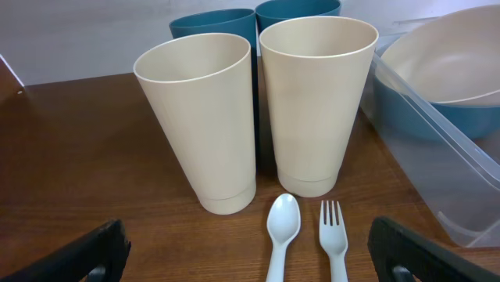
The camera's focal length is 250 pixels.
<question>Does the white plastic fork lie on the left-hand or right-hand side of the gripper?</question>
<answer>Right.</answer>
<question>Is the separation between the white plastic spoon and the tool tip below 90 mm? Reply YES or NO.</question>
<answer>NO.</answer>
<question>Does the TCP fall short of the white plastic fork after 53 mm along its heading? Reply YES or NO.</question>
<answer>YES.</answer>
